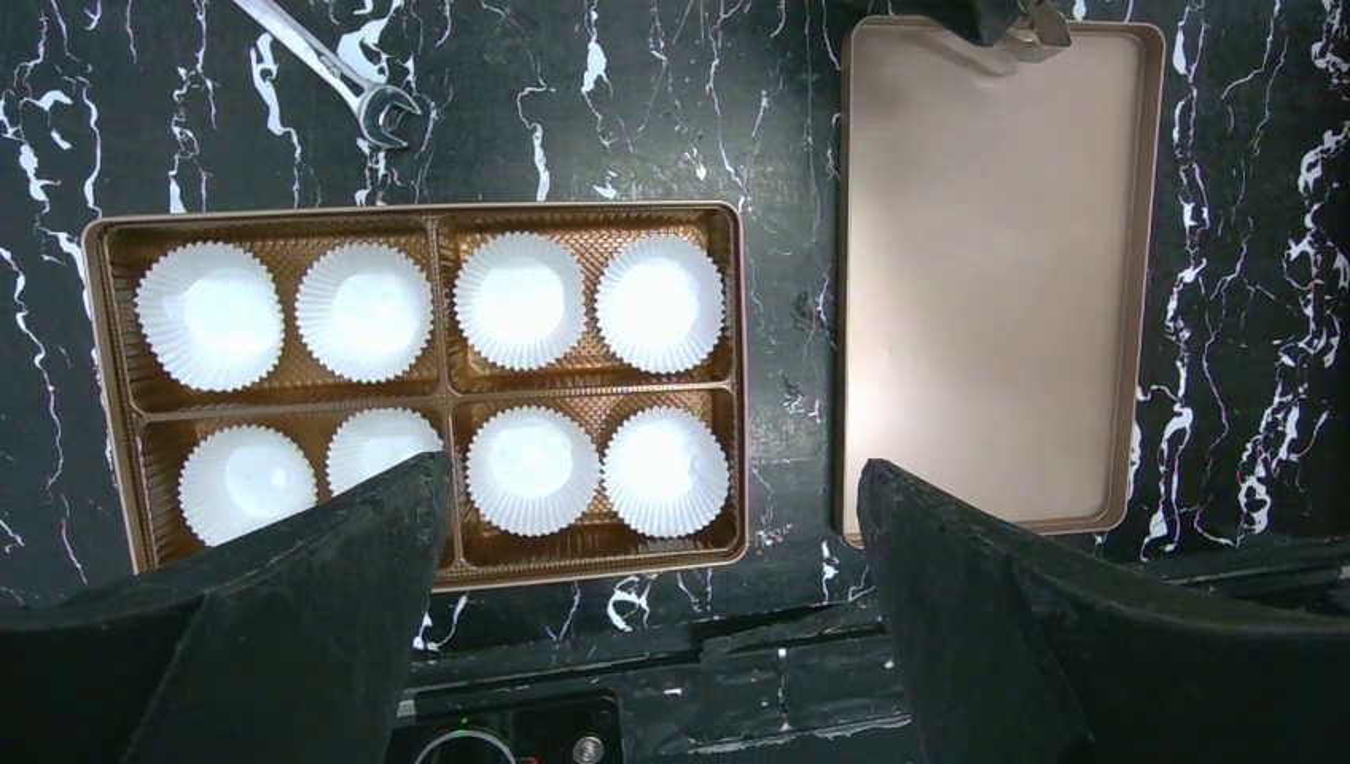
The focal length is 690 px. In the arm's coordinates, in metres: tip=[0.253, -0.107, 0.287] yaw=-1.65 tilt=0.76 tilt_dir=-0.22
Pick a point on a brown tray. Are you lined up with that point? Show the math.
Brown tray: pixel (452, 389)
Spot straight below the gripper: (598, 366)
Error right in the picture: about -0.078 m
Error up in the picture: about -0.010 m
Picture right, in the arm's axes = (cos(yaw), sin(yaw)) = (cos(-1.65), sin(-1.65)) = (-0.079, -0.997)
Picture up, in the arm's axes = (-sin(yaw), cos(yaw)) = (0.997, -0.079)
Move = error right * picture right + error up * picture up = -0.078 * (-0.079, -0.997) + (-0.010) * (0.997, -0.079) = (-0.004, 0.079) m
New position = tip + move = (0.253, -0.107) + (-0.004, 0.079) = (0.249, -0.028) m
Distance to move = sqrt((-0.004)^2 + 0.079^2) = 0.079 m
Lined up (within 0.02 m)? 0.079 >= 0.02, so no
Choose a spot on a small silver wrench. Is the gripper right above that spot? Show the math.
Small silver wrench: pixel (373, 96)
Spot straight below the gripper: (598, 366)
Error right in the picture: about -0.122 m
Error up in the picture: about 0.149 m
Picture right, in the arm's axes = (cos(yaw), sin(yaw)) = (cos(-1.65), sin(-1.65)) = (-0.079, -0.997)
Picture up, in the arm's axes = (-sin(yaw), cos(yaw)) = (0.997, -0.079)
Move = error right * picture right + error up * picture up = -0.122 * (-0.079, -0.997) + 0.149 * (0.997, -0.079) = (0.158, 0.110) m
New position = tip + move = (0.253, -0.107) + (0.158, 0.110) = (0.411, 0.003) m
Distance to move = sqrt(0.158^2 + 0.110^2) = 0.193 m
Lined up (within 0.02 m)? 0.193 >= 0.02, so no
